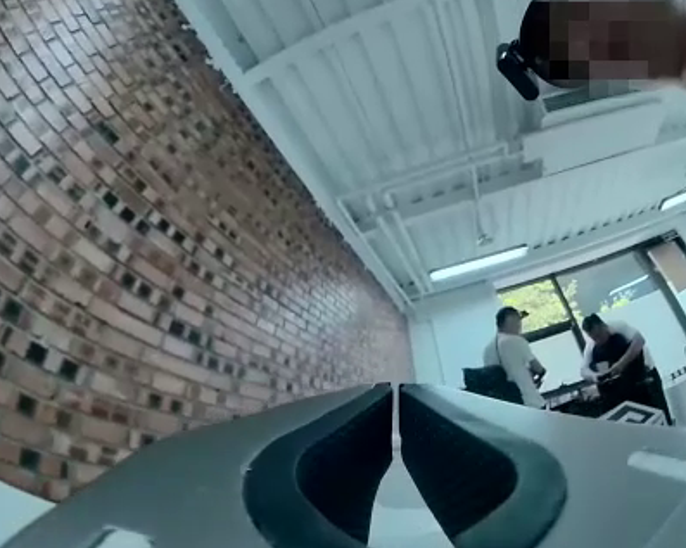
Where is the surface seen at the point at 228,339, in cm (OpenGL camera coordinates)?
(-43.8, -25.4, -97.5)

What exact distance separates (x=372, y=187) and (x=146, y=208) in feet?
5.430

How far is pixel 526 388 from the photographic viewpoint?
1.431 m

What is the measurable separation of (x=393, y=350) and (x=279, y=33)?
2937 mm

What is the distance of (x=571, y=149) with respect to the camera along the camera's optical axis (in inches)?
63.31

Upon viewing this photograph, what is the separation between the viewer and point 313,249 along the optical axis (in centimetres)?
176.3

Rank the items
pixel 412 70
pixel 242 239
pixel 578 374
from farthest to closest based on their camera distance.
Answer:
pixel 578 374, pixel 412 70, pixel 242 239

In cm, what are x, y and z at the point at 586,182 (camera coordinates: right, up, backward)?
(275.1, 100.1, -208.3)

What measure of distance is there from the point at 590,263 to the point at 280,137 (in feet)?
14.434

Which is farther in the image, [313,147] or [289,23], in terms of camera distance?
[313,147]

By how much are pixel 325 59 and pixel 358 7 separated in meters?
0.414

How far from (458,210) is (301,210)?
5.120ft

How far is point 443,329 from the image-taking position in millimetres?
3359

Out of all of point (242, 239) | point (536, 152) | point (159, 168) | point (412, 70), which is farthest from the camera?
point (536, 152)

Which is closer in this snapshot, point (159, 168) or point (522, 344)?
point (159, 168)

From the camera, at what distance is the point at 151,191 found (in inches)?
31.10

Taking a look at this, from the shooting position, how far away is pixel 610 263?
8.945 feet

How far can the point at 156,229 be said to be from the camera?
2.610 feet

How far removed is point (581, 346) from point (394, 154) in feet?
10.940

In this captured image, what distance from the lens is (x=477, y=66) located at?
4.496 feet

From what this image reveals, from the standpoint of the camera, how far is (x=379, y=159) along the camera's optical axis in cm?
211.6

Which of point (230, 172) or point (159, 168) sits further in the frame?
point (230, 172)

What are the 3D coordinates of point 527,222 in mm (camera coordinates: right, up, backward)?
(2247, 605, -2653)
